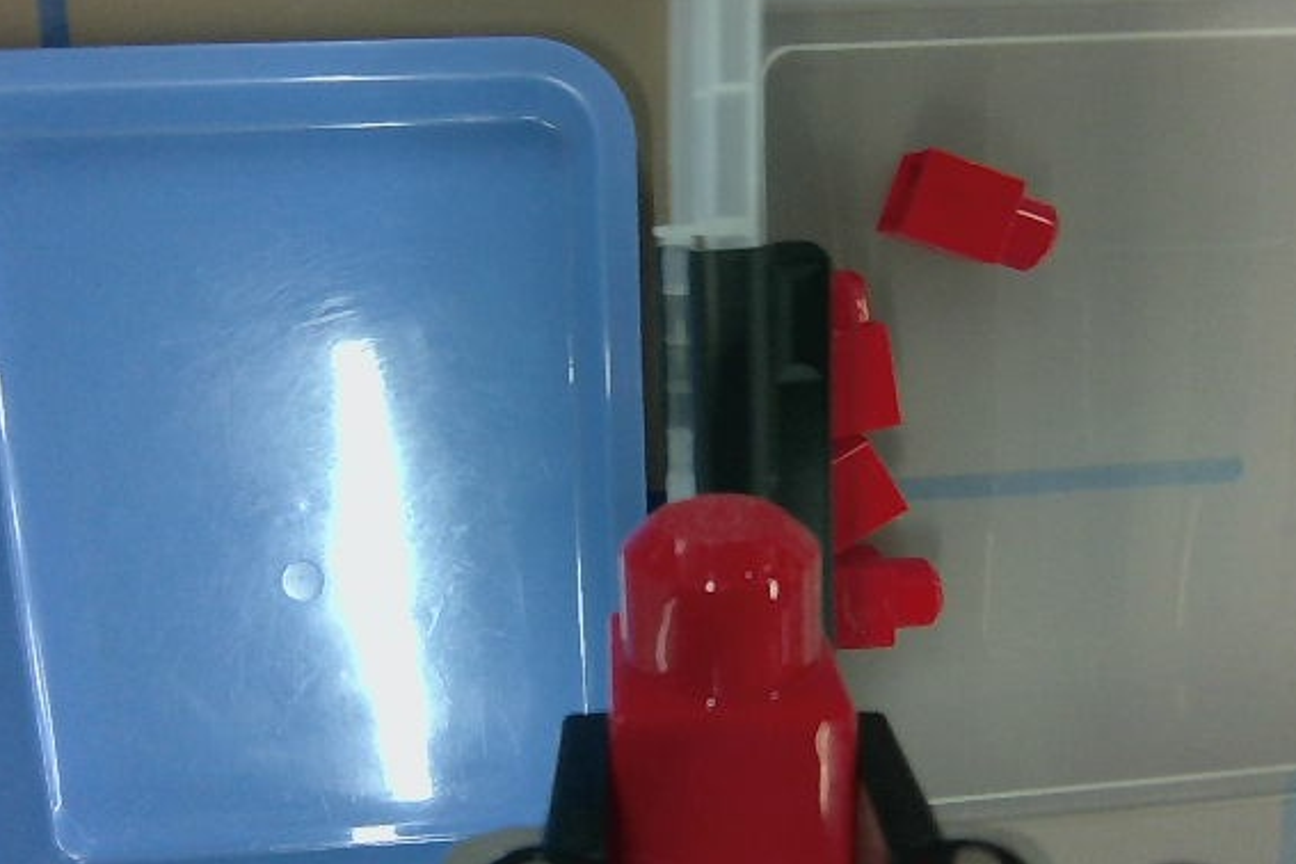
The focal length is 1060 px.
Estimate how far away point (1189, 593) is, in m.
0.434
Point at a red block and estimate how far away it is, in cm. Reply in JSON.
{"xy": [952, 204], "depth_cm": 36.7}
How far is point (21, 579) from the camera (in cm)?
40.5
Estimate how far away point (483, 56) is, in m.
0.360
